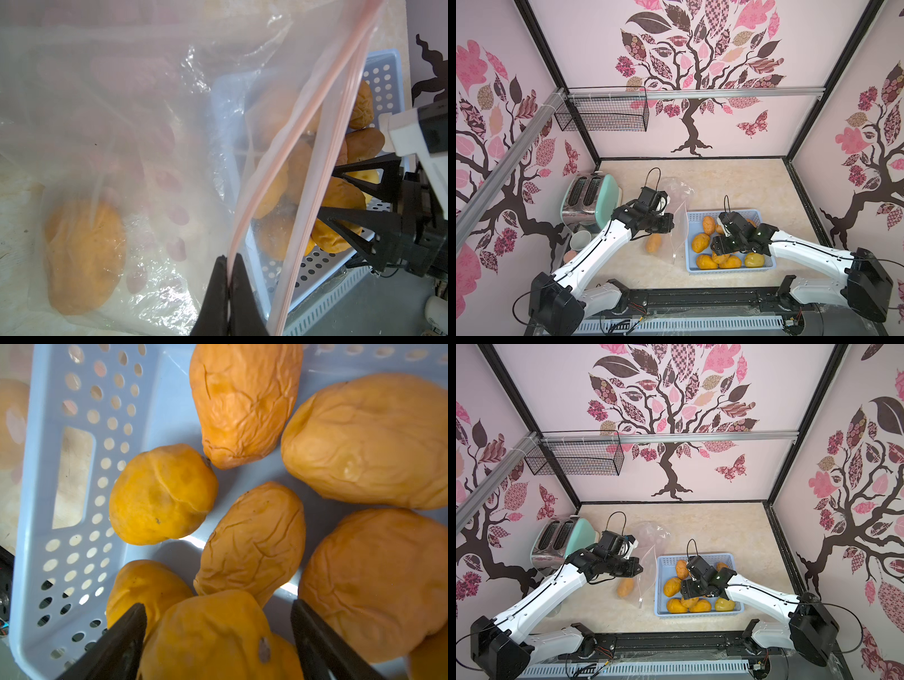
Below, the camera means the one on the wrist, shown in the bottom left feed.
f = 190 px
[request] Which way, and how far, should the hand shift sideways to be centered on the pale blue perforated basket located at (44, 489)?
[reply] Centering the tool tip on the pale blue perforated basket located at (44, 489) calls for a sideways translation of 11.2cm left.
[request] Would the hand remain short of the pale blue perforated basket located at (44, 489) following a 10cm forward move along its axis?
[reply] no
